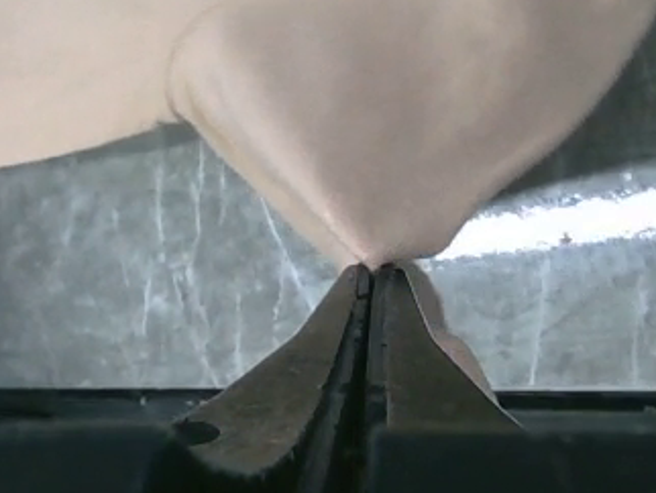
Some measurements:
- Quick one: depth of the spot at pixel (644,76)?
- 9.5 inches.
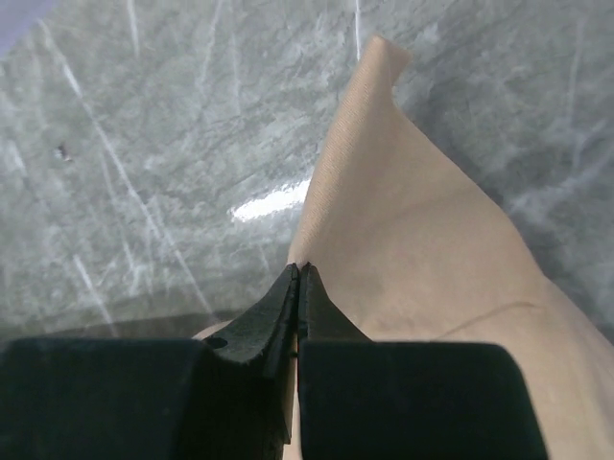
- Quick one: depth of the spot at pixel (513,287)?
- 7.4 inches.
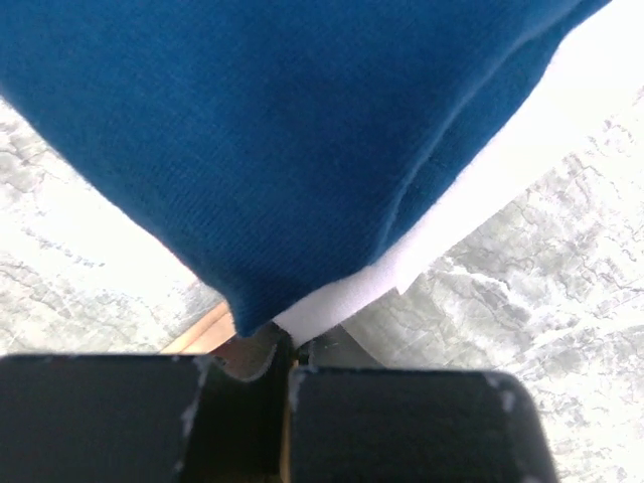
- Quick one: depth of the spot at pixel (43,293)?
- 6.5 inches.
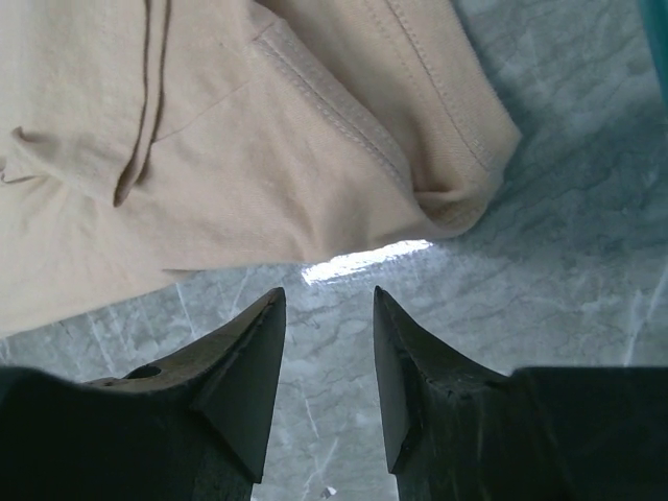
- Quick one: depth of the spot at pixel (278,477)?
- 11.5 inches.
